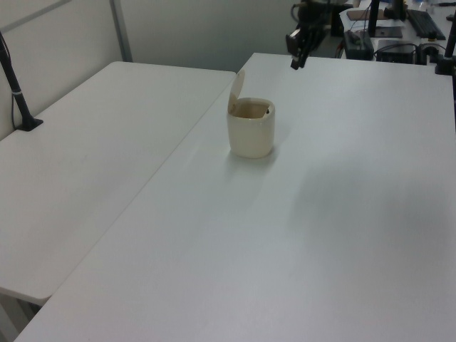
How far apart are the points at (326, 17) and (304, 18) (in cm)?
5.0
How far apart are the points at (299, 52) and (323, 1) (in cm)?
13.9
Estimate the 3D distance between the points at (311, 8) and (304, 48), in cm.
9.8
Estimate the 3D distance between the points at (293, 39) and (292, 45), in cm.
1.7
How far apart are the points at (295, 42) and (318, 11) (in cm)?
8.4
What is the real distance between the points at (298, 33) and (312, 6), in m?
0.070
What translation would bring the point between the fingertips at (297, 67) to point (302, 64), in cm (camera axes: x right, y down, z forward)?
1.2, -0.6, -0.3
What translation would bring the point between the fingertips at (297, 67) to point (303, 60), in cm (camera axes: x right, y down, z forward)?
1.4, -1.5, -1.1
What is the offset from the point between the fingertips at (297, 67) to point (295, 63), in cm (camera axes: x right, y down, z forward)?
-1.0, -0.2, -2.8
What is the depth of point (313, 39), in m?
1.048
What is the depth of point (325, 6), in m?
0.975
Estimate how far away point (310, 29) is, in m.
1.021
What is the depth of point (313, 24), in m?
0.991
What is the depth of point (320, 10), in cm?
96.9
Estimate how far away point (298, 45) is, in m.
1.051
